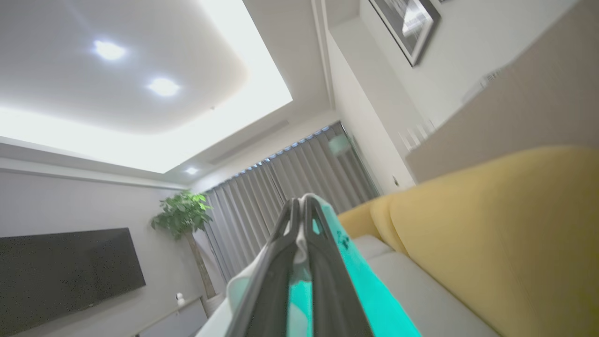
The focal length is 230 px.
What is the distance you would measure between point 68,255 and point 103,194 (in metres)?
0.887

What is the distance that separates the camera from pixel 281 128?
12.377 ft

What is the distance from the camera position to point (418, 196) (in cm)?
87.0

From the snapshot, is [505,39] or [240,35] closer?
[505,39]

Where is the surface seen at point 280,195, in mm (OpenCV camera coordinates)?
(-335, 141, 3872)

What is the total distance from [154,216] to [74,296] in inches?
55.16

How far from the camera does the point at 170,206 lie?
10.622ft

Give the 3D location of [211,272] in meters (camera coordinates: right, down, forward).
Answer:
(-1.388, 1.340, 3.616)

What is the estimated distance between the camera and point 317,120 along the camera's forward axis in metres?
3.835

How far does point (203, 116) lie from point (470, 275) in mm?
3037

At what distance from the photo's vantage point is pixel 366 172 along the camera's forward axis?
11.811ft

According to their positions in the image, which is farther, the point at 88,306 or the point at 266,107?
the point at 266,107

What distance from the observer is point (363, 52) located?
1.848m

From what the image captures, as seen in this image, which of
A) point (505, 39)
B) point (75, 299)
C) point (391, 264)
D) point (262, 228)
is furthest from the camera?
point (262, 228)

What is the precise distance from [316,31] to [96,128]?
7.925 feet

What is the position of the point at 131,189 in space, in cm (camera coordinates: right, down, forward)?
(-224.7, 2.4, 304.2)

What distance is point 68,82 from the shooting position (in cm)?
173.0

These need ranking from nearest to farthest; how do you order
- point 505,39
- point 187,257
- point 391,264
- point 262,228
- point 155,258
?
point 505,39 < point 391,264 < point 155,258 < point 187,257 < point 262,228

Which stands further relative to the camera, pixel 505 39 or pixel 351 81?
pixel 351 81

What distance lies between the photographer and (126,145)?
9.021 ft

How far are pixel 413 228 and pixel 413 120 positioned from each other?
102.4 cm

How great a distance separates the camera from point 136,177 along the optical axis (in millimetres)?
3178

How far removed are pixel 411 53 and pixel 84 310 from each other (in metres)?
3.171
